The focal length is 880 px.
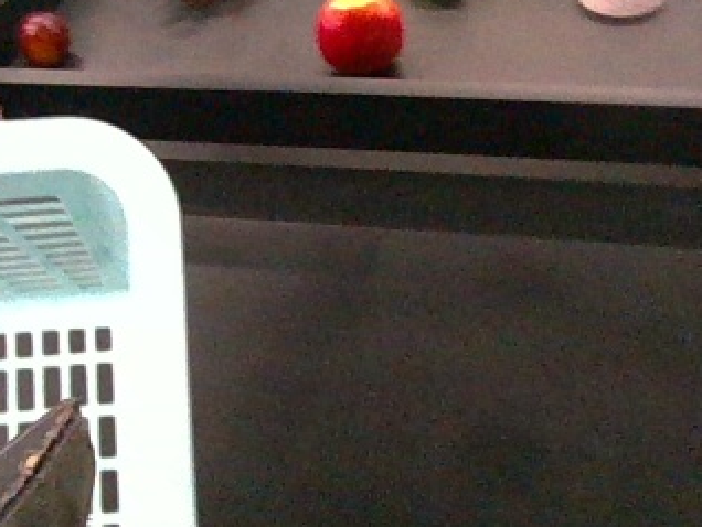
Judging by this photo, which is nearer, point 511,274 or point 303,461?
point 303,461

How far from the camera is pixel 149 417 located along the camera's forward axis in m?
0.290

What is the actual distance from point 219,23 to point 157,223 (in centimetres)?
81.3

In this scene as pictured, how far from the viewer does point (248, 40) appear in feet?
3.356

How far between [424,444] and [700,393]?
0.652 feet

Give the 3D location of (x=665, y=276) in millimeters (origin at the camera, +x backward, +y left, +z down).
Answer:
(-697, -250, 10)

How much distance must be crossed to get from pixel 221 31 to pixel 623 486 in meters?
0.708

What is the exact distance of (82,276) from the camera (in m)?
0.430

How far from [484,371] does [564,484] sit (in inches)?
4.11

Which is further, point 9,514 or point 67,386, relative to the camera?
point 67,386

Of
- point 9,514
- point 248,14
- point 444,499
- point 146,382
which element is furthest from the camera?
point 248,14

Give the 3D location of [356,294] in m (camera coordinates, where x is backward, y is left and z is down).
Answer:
(-0.723, -0.005, 0.025)

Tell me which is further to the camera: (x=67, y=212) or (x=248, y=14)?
(x=248, y=14)

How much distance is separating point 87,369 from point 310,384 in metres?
0.235

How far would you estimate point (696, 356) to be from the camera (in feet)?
2.116

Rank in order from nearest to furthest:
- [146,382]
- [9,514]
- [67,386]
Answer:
[9,514]
[146,382]
[67,386]

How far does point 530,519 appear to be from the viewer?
57.6cm

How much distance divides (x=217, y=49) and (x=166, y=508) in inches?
31.66

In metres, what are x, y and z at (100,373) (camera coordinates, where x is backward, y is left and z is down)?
(-0.472, 0.133, 0.059)

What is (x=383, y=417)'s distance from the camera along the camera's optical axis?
0.642 m

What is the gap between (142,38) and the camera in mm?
1055

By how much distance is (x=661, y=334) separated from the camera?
661 millimetres

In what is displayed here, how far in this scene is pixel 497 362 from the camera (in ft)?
2.171
